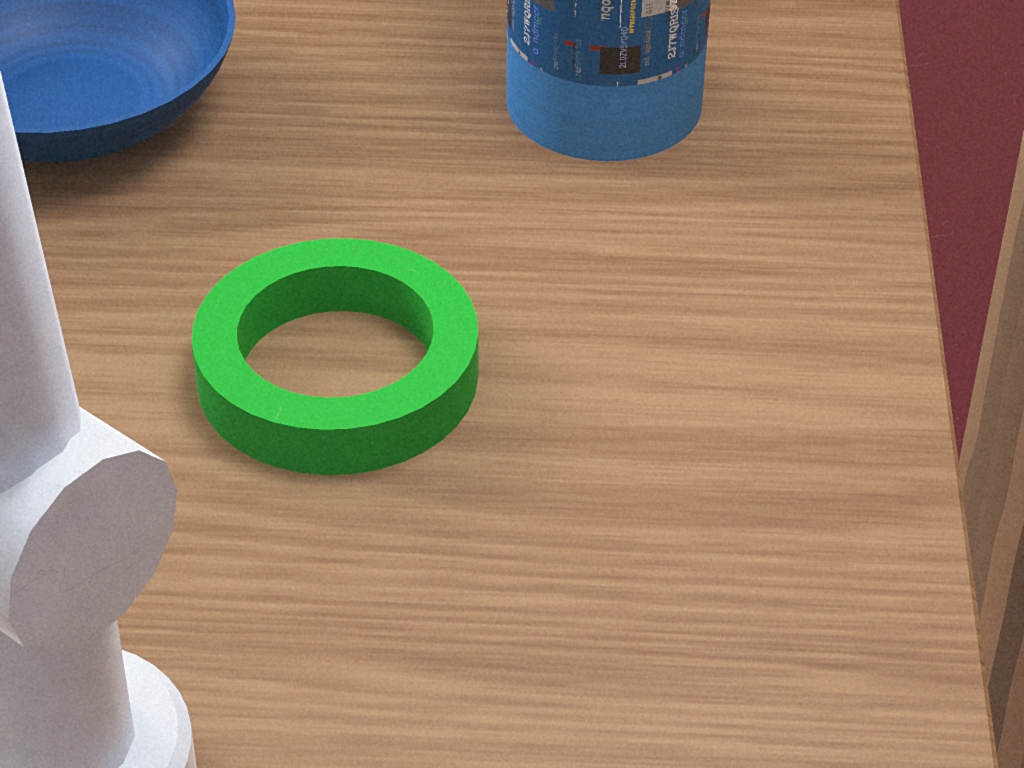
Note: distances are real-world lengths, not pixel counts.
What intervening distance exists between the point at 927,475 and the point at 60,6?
1.511ft

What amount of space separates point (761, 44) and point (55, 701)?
528 millimetres

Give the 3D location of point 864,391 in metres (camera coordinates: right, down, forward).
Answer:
(0.138, 0.003, 0.934)

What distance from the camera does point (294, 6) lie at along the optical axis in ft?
3.68

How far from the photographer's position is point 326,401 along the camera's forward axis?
89.2cm

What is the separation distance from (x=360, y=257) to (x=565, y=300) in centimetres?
8.6

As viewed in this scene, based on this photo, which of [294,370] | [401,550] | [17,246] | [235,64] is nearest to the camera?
[17,246]

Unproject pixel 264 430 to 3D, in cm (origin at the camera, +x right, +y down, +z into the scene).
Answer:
(-9.2, 1.7, 89.0)

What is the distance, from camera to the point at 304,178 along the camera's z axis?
1.03 meters

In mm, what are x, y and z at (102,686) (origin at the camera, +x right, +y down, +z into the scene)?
(-124, 92, 725)

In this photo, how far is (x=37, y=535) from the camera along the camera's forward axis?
64.6 centimetres

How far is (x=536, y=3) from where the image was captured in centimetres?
99.9

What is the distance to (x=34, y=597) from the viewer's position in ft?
2.16

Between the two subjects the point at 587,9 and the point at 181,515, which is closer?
the point at 181,515

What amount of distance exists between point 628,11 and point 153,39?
232 millimetres

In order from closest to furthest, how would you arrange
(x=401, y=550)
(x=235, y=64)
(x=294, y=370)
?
(x=401, y=550), (x=294, y=370), (x=235, y=64)

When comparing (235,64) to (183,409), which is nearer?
(183,409)

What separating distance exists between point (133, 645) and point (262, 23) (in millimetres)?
380

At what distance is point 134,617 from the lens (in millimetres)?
845

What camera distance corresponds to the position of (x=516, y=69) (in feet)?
3.40

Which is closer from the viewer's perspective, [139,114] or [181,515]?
[181,515]

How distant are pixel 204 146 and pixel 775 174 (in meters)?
0.25

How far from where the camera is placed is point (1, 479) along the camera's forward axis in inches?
25.46
